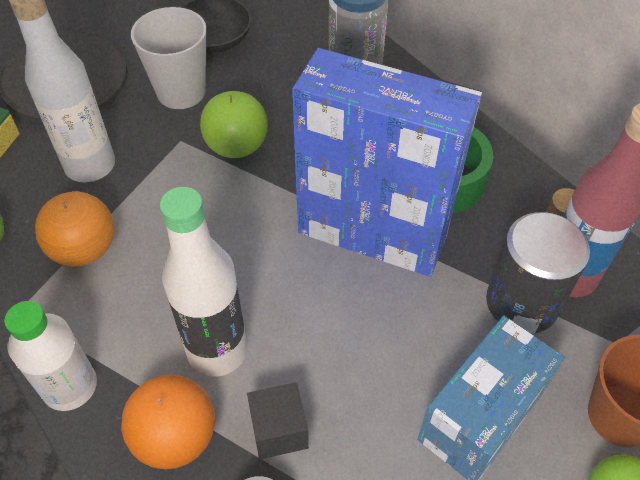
The scene depth at the box near (379, 157) is 0.651 m.
The scene depth at the bottle near (49, 356) is 0.606 m.
The scene depth at the can near (537, 270) is 0.642 m.
The scene depth at the surface at (140, 410) is 0.606 m.
